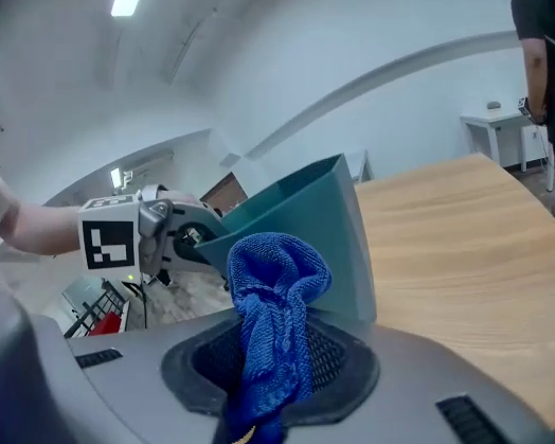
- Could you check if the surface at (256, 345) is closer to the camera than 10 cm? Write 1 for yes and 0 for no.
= 1
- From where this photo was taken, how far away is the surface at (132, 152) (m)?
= 1.477
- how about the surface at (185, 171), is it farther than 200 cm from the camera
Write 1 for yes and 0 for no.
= 1
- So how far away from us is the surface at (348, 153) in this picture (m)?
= 1.879
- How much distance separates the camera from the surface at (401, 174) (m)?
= 0.683
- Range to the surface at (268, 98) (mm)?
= 1854
